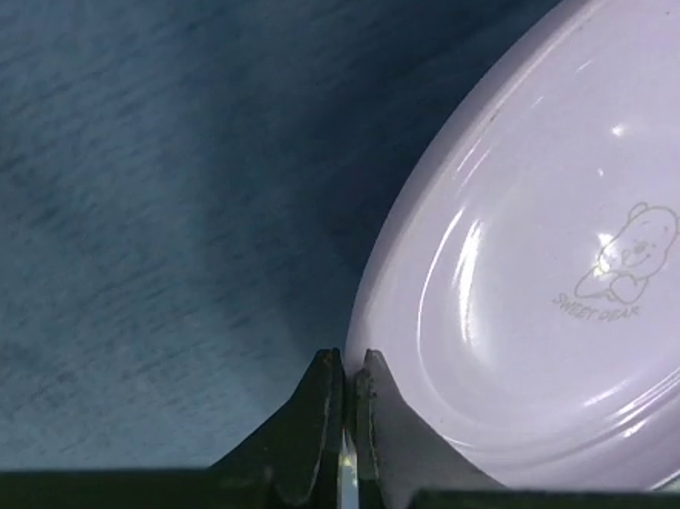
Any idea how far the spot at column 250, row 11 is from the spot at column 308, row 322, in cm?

8.7

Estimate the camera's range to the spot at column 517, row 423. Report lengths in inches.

7.8

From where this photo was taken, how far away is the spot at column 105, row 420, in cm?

16.8

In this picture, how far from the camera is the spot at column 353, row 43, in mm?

148

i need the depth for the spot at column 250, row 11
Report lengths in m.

0.136

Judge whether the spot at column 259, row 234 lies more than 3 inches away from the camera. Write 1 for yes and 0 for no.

1

